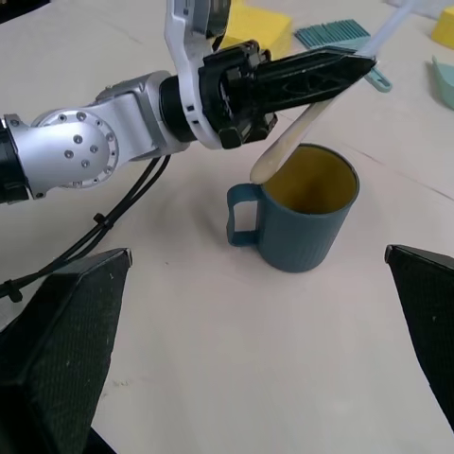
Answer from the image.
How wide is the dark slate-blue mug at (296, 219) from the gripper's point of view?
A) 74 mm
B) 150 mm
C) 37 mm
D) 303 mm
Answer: A
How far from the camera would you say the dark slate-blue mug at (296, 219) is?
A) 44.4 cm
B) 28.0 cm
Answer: B
